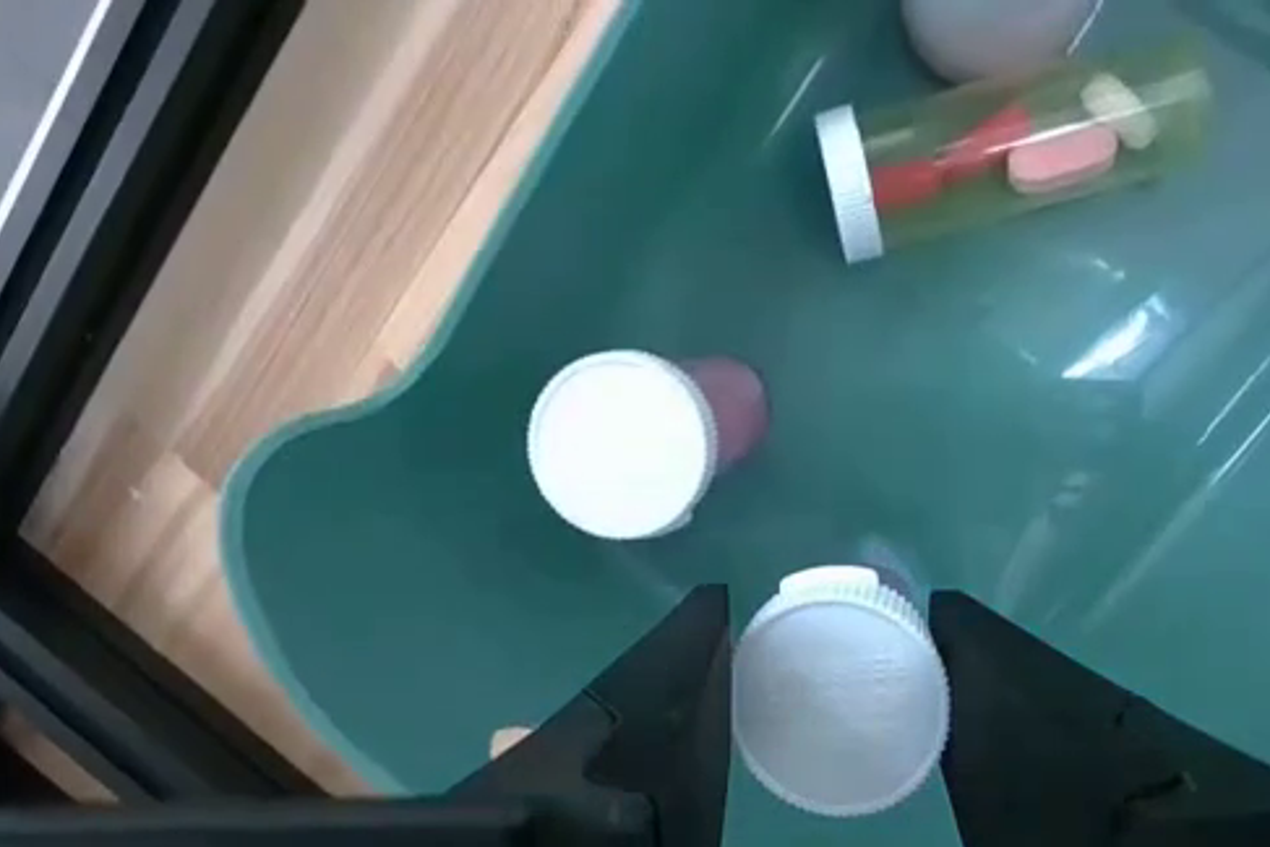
If the robot picked up the small orange medicine bottle located at (989,152), which way would it have to carry it in the image to reach the cap located at (624,439), down or up?
=> down
Taking the cap located at (624,439) as reference, does the small orange medicine bottle located at (989,152) lie to the right or left of it in the picture?
=> right
Is the small orange medicine bottle located at (989,152) too wide to fit in the gripper, which opens to 1 centimeter?
=> yes
